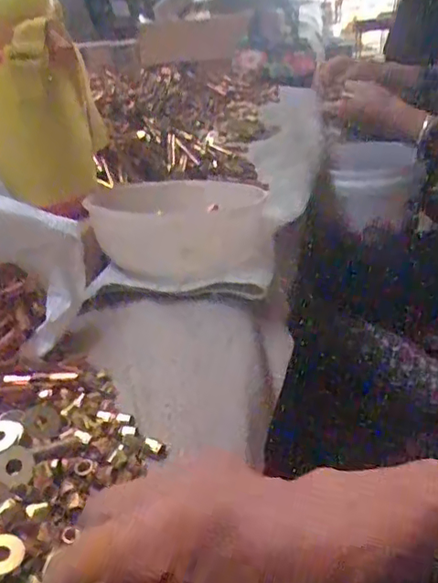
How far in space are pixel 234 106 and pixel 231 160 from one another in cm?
26.1

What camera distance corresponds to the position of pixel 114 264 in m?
0.451

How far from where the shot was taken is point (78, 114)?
0.463 m

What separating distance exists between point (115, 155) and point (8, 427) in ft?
1.150

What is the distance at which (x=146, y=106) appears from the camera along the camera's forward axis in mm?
675

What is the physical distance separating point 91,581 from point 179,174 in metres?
0.477

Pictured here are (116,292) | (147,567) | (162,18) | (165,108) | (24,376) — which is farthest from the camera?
(162,18)

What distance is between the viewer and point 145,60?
1204 mm

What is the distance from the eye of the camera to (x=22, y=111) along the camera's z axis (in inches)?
17.10

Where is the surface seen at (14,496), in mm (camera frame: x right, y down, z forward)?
(-103, 103, 278)

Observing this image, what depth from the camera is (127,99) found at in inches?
24.78

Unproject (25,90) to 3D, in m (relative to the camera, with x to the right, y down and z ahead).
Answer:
(-0.145, -0.150, 0.422)

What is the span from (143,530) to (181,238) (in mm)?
229

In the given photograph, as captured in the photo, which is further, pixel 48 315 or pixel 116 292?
pixel 116 292

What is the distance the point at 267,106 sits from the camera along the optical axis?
1037mm

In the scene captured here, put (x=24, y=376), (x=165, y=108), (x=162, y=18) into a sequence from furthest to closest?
1. (x=162, y=18)
2. (x=165, y=108)
3. (x=24, y=376)

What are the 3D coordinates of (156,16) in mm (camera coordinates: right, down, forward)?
(-142, -623, 1290)

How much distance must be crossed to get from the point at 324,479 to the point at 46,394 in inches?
6.92

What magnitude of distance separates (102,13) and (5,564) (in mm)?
1483

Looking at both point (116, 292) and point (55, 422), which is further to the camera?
point (116, 292)

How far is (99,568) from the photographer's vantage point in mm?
257

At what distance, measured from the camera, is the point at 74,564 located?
0.257 meters

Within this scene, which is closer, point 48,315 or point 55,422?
point 55,422
